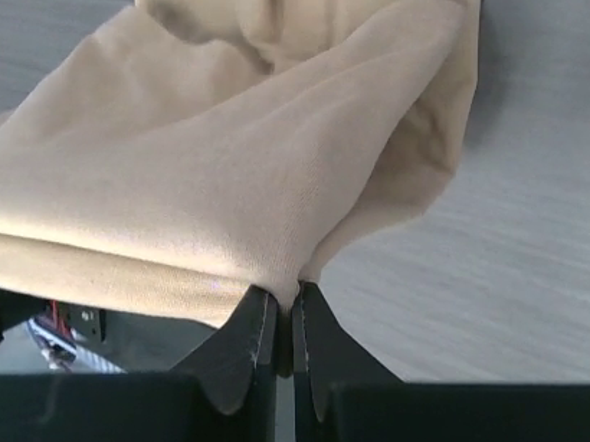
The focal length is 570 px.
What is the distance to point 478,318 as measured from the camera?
1.062 feet

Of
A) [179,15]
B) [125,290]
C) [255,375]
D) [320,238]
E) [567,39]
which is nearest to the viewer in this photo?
[255,375]

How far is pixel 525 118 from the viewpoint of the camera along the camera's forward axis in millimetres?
272

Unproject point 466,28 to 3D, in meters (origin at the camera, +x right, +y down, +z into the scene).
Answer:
(0.082, -0.092, 0.267)

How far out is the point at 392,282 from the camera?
34.9 cm

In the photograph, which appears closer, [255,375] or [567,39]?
[255,375]

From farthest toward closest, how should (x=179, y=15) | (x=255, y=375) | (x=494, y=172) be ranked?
(x=179, y=15), (x=494, y=172), (x=255, y=375)

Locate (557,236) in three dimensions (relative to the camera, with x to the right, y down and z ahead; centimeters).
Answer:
(13.3, 0.8, 28.3)

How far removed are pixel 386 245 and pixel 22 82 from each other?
1.201ft

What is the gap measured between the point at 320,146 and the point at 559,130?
0.14 meters

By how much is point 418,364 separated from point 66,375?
34.7cm

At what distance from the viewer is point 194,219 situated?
164mm

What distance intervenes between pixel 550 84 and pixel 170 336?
369mm

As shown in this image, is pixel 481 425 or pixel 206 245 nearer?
pixel 481 425

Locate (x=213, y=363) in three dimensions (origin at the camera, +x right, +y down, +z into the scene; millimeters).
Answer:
(-12, 21, 85)

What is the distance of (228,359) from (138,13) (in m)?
0.31

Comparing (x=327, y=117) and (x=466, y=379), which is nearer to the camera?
(x=327, y=117)

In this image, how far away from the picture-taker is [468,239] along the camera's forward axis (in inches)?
12.23

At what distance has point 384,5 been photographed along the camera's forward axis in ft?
0.94

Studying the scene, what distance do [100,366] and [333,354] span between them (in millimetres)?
554

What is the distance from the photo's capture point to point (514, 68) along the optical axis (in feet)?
0.88

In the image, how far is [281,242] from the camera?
0.15 meters

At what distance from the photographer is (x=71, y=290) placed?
198 mm
